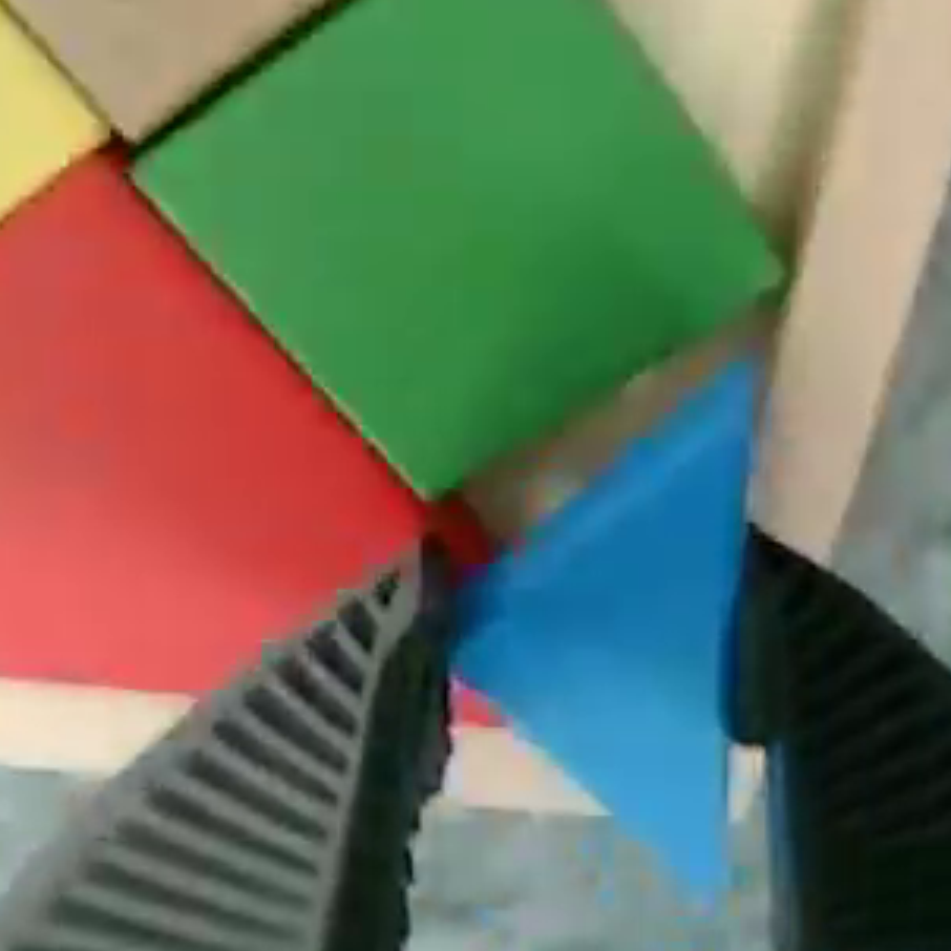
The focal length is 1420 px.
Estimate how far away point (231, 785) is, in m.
0.094
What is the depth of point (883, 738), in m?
0.101
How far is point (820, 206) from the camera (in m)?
0.109
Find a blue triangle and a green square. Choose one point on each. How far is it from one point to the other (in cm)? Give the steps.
Blue triangle: pixel (621, 634), depth ≈ 11.3 cm
Green square: pixel (458, 199), depth ≈ 10.6 cm
Difference across the image ≈ 3.6 cm
Depth difference = 11.3 − 10.6 = 0.7 cm
Straight-line distance = √(difference across the image² + depth difference²) = √(3.6² + 0.7²) = 3.7 cm
